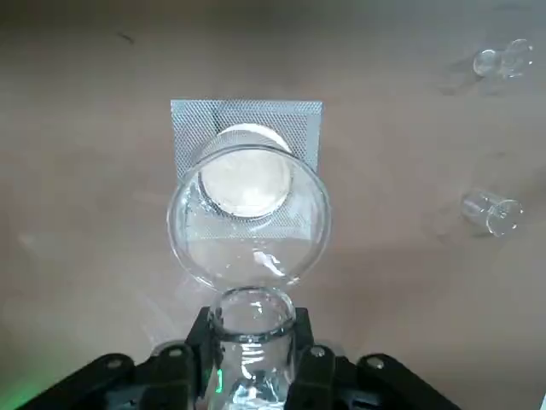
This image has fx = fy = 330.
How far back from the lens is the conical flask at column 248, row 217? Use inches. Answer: 12 in.
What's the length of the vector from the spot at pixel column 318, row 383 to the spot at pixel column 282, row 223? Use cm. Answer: 23 cm.
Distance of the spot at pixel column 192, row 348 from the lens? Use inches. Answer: 4 in.
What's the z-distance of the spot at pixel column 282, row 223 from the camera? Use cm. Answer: 31 cm.
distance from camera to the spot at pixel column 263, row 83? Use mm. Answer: 394 mm.
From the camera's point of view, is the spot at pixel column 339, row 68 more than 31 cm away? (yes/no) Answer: Yes.
